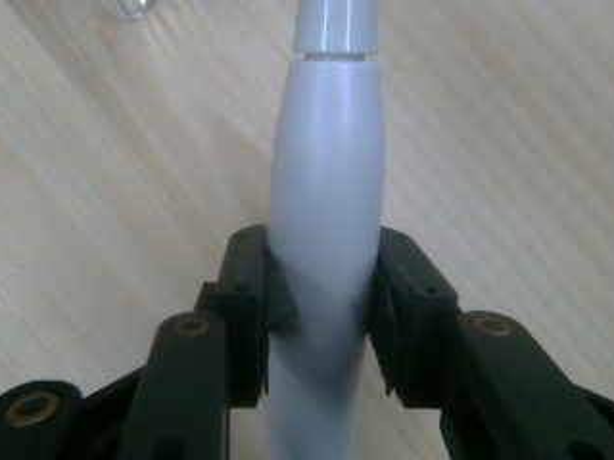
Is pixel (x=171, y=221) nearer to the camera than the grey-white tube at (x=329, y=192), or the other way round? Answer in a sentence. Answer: In this photo, of the grey-white tube at (x=329, y=192) and pixel (x=171, y=221), the one closer to the camera is the grey-white tube at (x=329, y=192).
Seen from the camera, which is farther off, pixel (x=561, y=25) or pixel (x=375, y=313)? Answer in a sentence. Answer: Given pixel (x=561, y=25) and pixel (x=375, y=313), the farther one from the lens is pixel (x=561, y=25).
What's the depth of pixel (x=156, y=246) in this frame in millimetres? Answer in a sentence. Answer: From where the picture was taken, pixel (x=156, y=246) is about 154 millimeters away.
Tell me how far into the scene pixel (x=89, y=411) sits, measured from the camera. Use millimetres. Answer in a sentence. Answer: From where the picture was taken, pixel (x=89, y=411) is about 60 millimeters away.
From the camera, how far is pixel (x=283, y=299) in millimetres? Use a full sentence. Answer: The distance from the camera to pixel (x=283, y=299) comes out to 86 millimeters.
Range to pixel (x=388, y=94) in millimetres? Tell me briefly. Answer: The distance between the lens and pixel (x=388, y=94) is 160 millimeters.
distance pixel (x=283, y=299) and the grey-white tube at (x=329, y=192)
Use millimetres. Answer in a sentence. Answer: The direct distance between pixel (x=283, y=299) and the grey-white tube at (x=329, y=192) works out to 24 millimeters.
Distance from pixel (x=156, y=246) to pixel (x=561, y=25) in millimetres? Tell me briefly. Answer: Going straight from pixel (x=561, y=25) to pixel (x=156, y=246) covers 175 millimeters.
